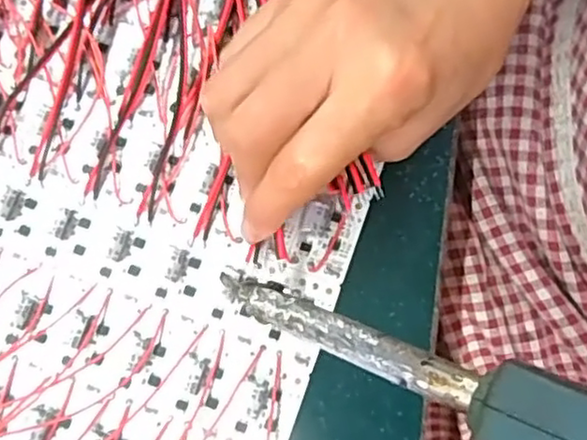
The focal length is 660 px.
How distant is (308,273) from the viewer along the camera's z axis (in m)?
0.282

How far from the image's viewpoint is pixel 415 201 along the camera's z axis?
0.969 ft

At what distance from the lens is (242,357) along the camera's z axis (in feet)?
0.887

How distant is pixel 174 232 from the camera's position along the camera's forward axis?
283mm

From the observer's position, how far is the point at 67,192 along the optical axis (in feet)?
0.934

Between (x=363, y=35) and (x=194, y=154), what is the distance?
0.105 metres

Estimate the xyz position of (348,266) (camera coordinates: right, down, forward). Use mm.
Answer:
(23, 20, 284)

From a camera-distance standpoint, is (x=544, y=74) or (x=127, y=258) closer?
(x=127, y=258)

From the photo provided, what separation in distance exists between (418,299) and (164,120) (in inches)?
5.39

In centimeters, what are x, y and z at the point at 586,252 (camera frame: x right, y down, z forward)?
(14.6, 1.7, 34.3)

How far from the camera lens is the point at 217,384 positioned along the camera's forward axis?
0.267 metres

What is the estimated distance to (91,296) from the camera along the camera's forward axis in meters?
0.273

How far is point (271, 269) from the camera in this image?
0.922ft

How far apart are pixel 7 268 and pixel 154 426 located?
0.300 ft

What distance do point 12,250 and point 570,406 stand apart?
220 millimetres

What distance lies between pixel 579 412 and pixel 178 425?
15.3 centimetres

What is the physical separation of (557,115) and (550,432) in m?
0.221

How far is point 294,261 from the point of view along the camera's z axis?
0.929ft

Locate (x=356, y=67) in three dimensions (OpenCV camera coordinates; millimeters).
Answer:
(20, -48, 217)
